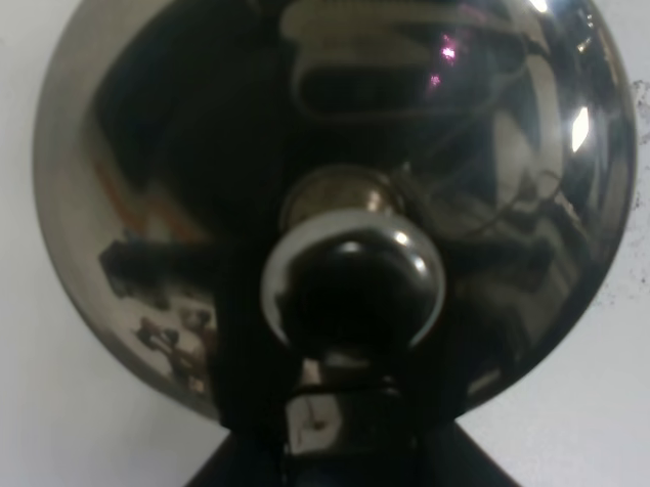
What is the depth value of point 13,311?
It's roughly 8.3 inches from the lens.
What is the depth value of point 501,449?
It's roughly 7.7 inches from the lens.
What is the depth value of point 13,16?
It's roughly 7.6 inches from the lens.
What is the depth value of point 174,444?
It's roughly 8.3 inches from the lens.
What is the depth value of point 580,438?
It's roughly 7.6 inches from the lens.
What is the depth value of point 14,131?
It's roughly 7.9 inches from the lens.
